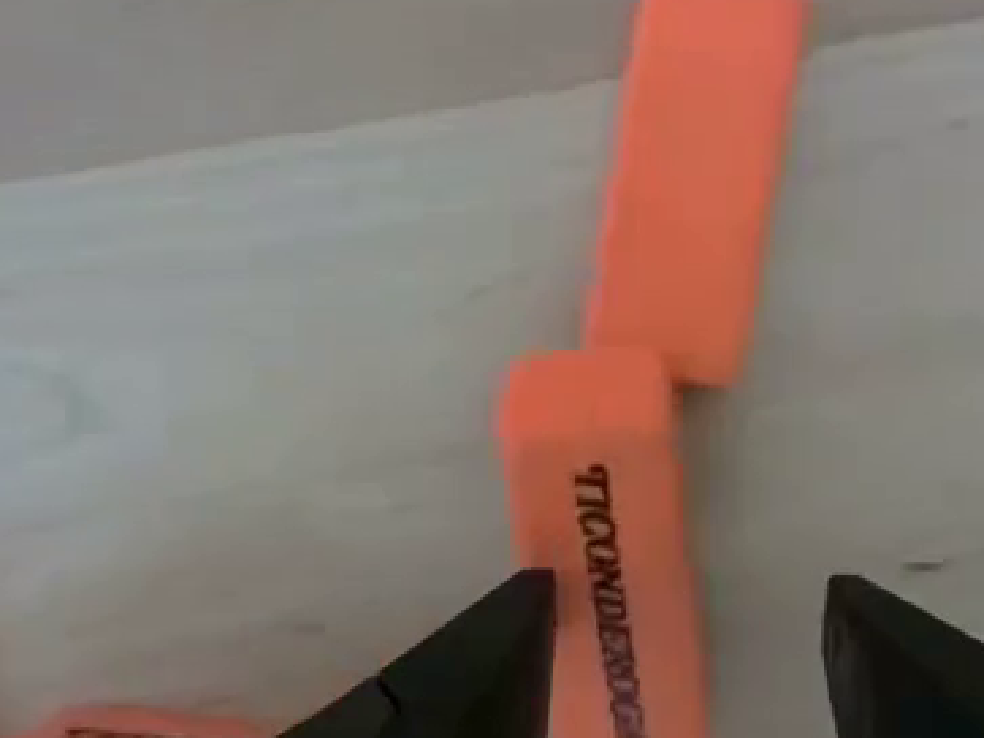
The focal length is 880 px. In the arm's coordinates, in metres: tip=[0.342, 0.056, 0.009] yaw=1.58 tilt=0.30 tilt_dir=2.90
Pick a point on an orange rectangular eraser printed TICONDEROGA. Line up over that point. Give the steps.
Orange rectangular eraser printed TICONDEROGA: at (586, 402)
Spot straight below the gripper: (682, 605)
Offset right in the picture ≈ -0.012 m
Offset up in the picture ≈ 0.026 m
Picture right, in the arm's axes = (cos(yaw), sin(yaw)) = (cos(1.58), sin(1.58)) = (-0.009, 1.000)
Picture up, in the arm's axes = (-sin(yaw), cos(yaw)) = (-1.000, -0.009)
Move = offset right × picture right + offset up × picture up = -0.012 × (-0.009, 1.000) + 0.026 × (-1.000, -0.009) = (-0.026, -0.012) m
Goal = tip + move = (0.342, 0.056) + (-0.026, -0.012) = (0.316, 0.044) m
Distance to move = √((-0.026)² + (-0.012)²) = 0.029 m
Lined up already (within 0.02 m)? 0.029 ≥ 0.02, so no
